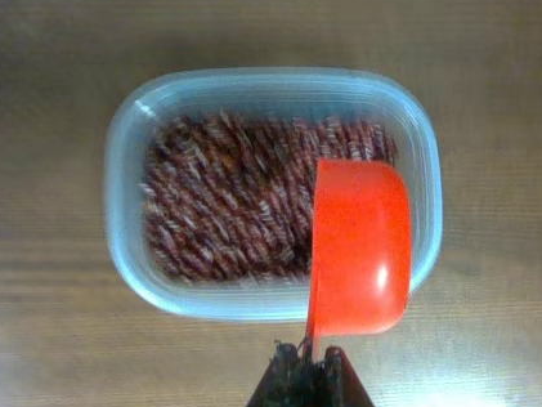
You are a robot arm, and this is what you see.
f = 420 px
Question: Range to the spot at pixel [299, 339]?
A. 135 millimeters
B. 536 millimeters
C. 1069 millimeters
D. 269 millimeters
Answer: D

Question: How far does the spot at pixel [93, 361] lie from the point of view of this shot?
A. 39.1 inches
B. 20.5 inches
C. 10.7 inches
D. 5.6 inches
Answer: C

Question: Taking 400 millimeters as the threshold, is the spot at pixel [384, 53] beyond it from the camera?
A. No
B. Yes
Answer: A

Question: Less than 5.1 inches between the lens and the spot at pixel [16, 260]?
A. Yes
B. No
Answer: B

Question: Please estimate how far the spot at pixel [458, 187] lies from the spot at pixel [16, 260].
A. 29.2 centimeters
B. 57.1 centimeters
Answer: A

